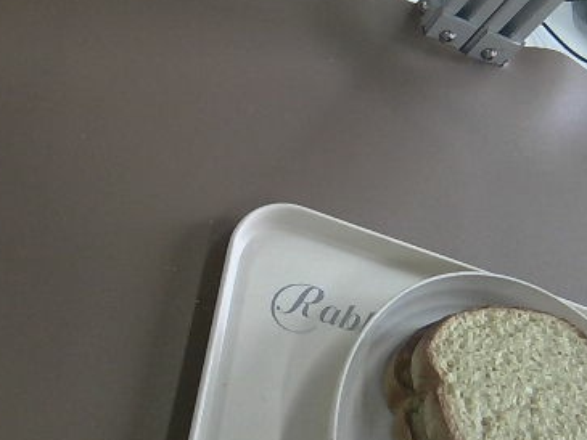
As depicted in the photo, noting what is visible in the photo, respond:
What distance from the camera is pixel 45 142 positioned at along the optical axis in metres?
0.349

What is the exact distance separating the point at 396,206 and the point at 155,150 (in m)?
0.137

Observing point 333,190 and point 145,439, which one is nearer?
point 145,439

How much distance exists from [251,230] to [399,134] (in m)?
0.127

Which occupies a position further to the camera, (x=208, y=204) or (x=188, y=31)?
(x=188, y=31)

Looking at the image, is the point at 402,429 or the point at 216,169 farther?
the point at 216,169

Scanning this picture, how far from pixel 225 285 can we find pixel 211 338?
2.7 centimetres

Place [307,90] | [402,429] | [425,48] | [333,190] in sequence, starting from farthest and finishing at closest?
[425,48], [307,90], [333,190], [402,429]

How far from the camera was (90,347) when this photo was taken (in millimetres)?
313

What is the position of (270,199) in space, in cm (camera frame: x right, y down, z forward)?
(-1.2, -1.0, 38.5)

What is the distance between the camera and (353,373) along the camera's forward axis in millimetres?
354

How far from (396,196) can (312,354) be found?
0.113 metres

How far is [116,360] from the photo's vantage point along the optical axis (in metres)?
0.315

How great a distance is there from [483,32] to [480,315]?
217mm

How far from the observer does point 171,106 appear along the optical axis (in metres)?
0.387

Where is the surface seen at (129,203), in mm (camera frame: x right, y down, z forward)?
(-78, -8, 351)

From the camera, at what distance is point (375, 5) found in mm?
488

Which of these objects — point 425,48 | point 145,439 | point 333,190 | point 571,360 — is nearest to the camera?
point 145,439

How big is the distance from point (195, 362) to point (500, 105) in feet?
0.910

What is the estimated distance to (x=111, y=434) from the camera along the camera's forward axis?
0.985ft

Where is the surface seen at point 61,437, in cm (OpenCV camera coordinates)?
(-9.1, 8.6, 29.2)

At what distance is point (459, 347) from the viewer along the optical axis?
0.335 m

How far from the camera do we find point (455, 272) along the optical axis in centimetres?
40.6
